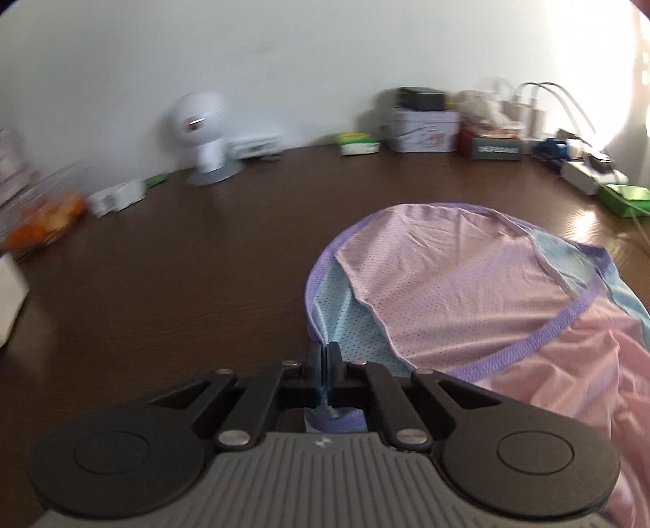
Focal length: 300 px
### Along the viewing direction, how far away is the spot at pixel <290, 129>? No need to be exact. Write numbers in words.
four hundred sixty-five millimetres

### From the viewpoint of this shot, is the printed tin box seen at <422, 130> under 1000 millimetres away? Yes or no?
yes

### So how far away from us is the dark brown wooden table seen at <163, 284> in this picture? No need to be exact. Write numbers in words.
two hundred forty-five millimetres

